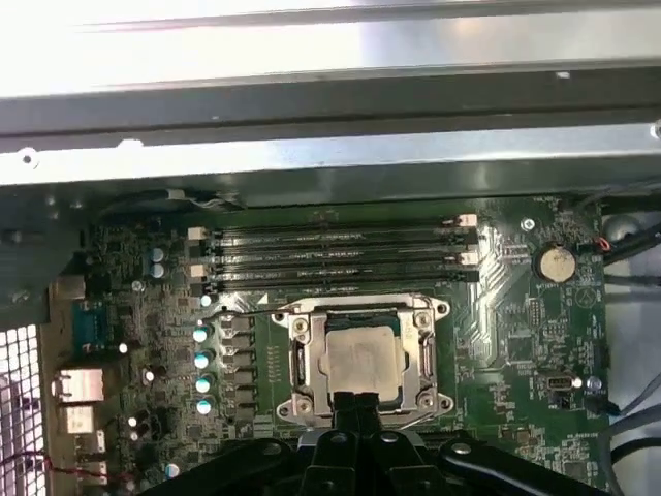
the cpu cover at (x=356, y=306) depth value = 0.235 meters
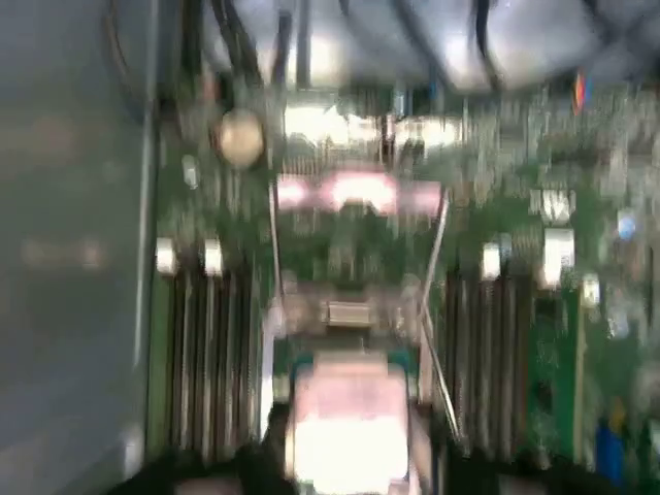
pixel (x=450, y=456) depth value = 0.105 meters
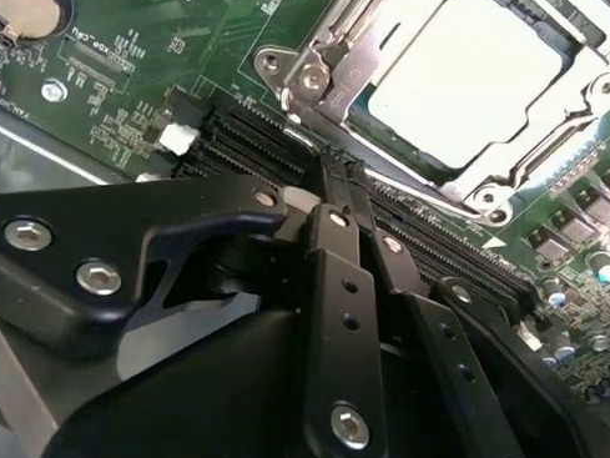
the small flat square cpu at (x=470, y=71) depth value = 0.135 meters
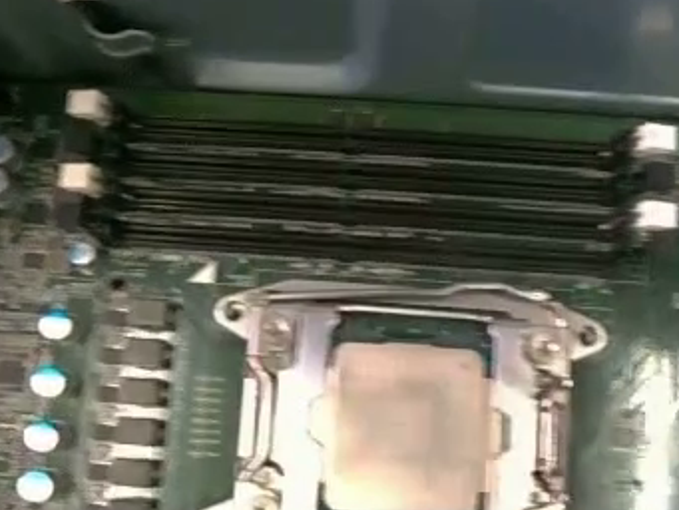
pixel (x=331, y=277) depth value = 0.212 meters
